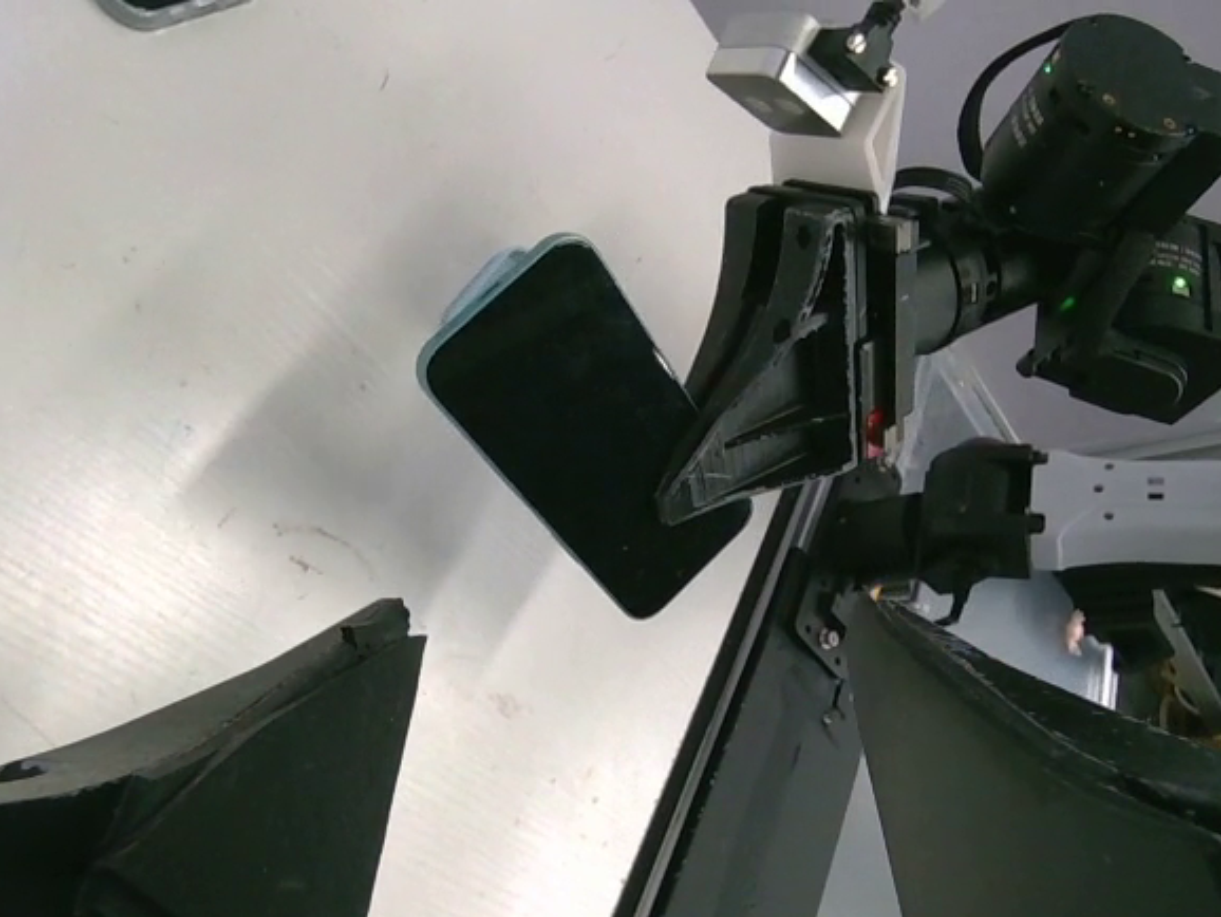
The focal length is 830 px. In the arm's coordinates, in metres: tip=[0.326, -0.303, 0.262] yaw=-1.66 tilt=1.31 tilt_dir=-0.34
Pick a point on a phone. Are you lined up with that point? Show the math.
Phone: at (541, 364)
Where the gripper would land if lowered straight down: (214, 708)
Error right in the picture ≈ 0.045 m
Error up in the picture ≈ 0.108 m
Picture right, in the arm's axes = (cos(yaw), sin(yaw)) = (cos(-1.66), sin(-1.66)) = (-0.089, -0.996)
Picture up, in the arm's axes = (-sin(yaw), cos(yaw)) = (0.996, -0.089)
Move = error right × picture right + error up × picture up = 0.045 × (-0.089, -0.996) + 0.108 × (0.996, -0.089) = (0.104, -0.054) m
Goal = tip + move = (0.326, -0.303) + (0.104, -0.054) = (0.430, -0.357) m
Length of the move = √(0.104² + (-0.054)²) = 0.117 m
Lined up (within 0.02 m)? 0.117 ≥ 0.02, so no
